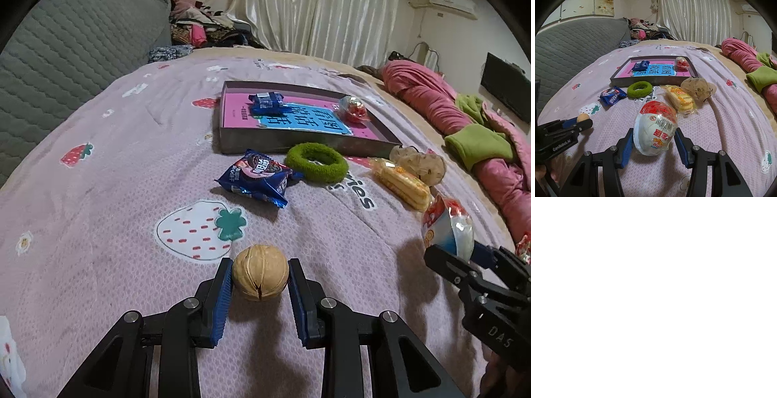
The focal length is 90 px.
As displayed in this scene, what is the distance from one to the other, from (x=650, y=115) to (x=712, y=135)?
0.130 meters

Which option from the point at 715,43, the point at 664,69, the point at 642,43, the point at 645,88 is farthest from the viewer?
the point at 715,43

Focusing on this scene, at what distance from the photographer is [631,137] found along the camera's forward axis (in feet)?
0.315

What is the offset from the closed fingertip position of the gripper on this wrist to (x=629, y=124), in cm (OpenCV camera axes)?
(-5.2, 0.1, 5.1)

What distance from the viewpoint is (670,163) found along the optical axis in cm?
11.7

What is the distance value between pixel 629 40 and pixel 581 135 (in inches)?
59.54

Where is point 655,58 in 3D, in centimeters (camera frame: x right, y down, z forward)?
(0.0, -24.5, 44.1)

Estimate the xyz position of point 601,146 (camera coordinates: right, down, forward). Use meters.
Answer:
(-0.103, 0.077, 0.144)

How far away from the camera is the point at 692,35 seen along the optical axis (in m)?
1.848

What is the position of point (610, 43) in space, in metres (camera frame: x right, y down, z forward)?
(-0.564, -0.787, 0.865)

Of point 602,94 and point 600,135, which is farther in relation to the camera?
point 602,94

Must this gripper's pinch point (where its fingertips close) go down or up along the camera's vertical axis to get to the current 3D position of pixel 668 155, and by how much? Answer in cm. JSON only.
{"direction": "down", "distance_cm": 3.8}

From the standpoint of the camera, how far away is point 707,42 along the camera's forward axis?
1890 millimetres

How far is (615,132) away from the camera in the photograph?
0.168 meters

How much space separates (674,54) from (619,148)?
57.1cm

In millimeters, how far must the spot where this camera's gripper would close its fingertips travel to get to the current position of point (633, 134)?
40

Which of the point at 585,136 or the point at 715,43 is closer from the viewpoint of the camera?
the point at 585,136

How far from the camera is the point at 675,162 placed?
0.117 meters

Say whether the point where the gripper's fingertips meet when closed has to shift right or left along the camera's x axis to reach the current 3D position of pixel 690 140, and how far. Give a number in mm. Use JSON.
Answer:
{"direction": "right", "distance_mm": 35}

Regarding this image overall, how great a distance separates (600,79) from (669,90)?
0.319 meters

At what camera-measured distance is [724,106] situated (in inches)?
7.54

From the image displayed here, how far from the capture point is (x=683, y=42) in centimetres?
107.2

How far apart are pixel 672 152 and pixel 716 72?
395 mm

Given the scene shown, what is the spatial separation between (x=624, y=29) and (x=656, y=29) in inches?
30.72

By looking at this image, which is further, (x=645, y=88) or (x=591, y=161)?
(x=645, y=88)

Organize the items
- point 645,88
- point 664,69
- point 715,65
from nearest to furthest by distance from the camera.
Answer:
1. point 645,88
2. point 664,69
3. point 715,65

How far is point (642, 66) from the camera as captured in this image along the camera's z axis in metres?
0.363
